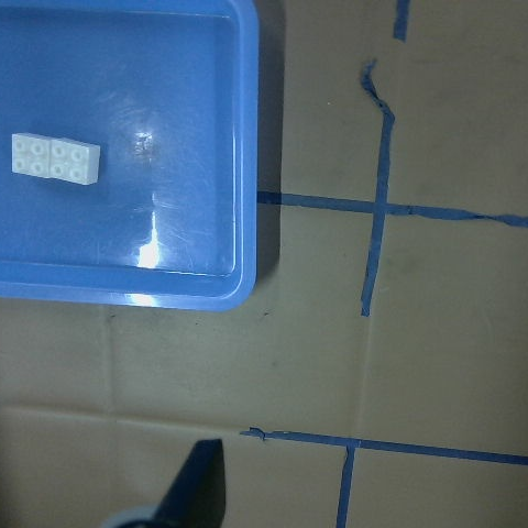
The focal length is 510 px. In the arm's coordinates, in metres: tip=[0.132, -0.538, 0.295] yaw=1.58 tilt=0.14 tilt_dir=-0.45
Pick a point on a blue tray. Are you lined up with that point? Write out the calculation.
Blue tray: at (146, 79)
Where the gripper would land: (373, 250)
Error right in the picture ≈ -0.186 m
Error up in the picture ≈ 0.147 m
Picture right, in the arm's axes = (cos(yaw), sin(yaw)) = (cos(1.58), sin(1.58)) = (-0.009, 1.000)
Picture up, in the arm's axes = (-sin(yaw), cos(yaw)) = (-1.000, -0.009)
Move = error right × picture right + error up × picture up = -0.186 × (-0.009, 1.000) + 0.147 × (-1.000, -0.009) = (-0.145, -0.187) m
Goal = tip + move = (0.132, -0.538) + (-0.145, -0.187) = (-0.013, -0.725) m
Length of the move = √((-0.145)² + (-0.187)²) = 0.237 m
Lined up (within 0.02 m)? 0.237 ≥ 0.02, so no
